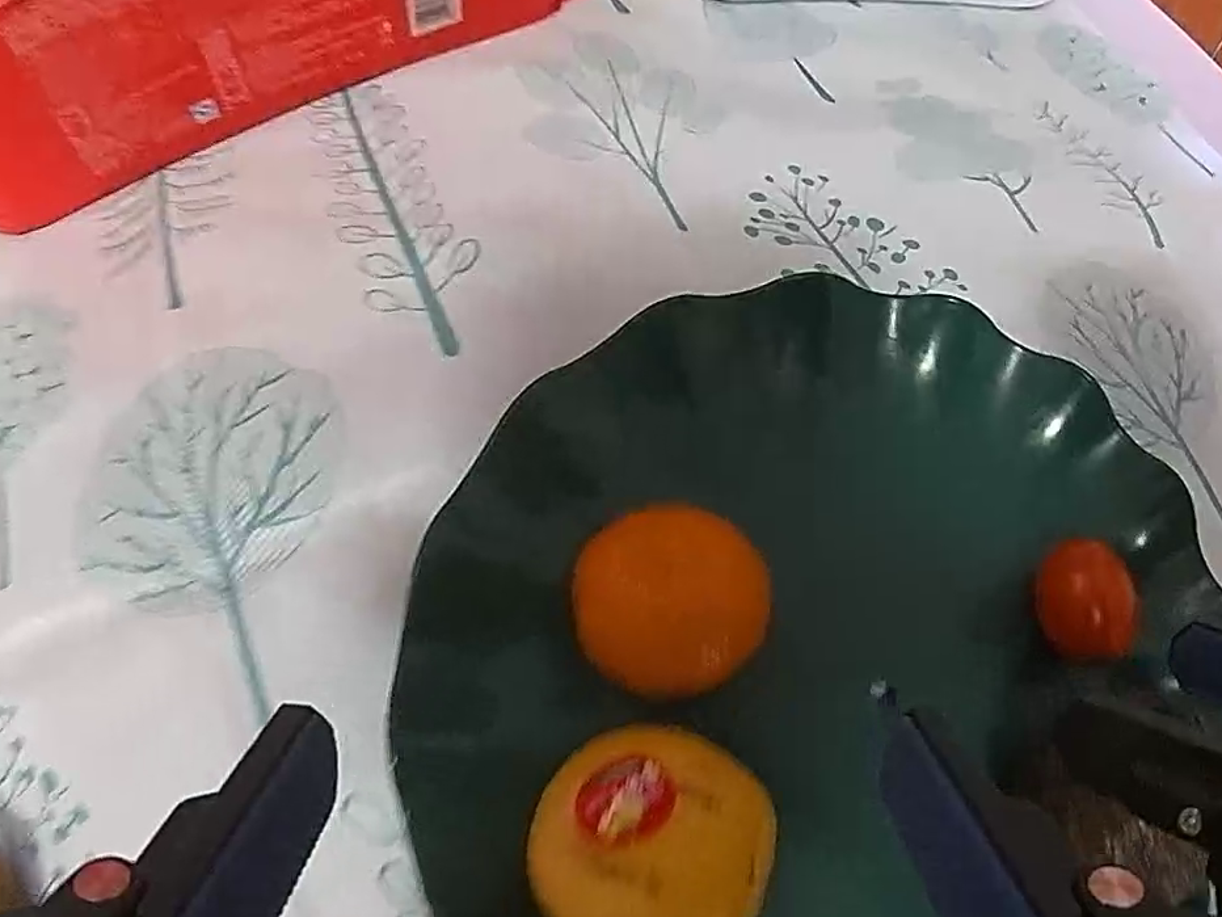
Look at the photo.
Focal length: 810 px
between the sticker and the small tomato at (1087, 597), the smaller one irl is the sticker.
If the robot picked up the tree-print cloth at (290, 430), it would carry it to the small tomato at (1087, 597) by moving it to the right in the frame.
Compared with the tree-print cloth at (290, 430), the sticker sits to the right in the photo.
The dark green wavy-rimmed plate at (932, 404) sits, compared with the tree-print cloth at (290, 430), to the right in the photo.
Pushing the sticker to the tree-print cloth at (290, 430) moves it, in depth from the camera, farther
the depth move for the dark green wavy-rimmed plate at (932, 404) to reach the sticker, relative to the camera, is closer
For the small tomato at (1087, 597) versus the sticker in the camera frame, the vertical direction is up.
